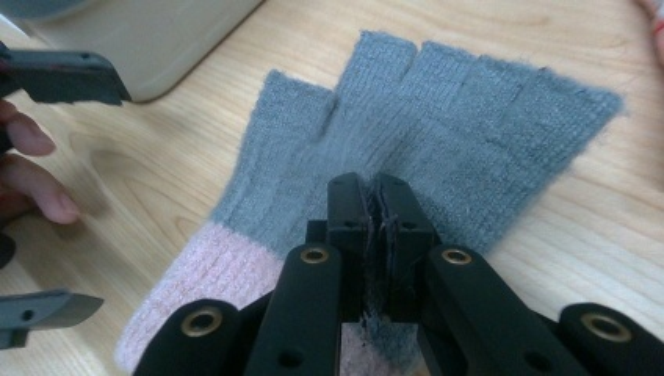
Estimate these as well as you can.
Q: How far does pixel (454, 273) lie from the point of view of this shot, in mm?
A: 65 millimeters
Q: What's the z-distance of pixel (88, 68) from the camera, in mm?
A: 141 millimeters
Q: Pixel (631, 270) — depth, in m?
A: 0.142 meters
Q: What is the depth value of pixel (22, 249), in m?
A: 0.199 meters
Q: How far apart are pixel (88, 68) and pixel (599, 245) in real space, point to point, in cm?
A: 23.2 centimeters
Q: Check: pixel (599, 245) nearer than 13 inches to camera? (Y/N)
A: Y
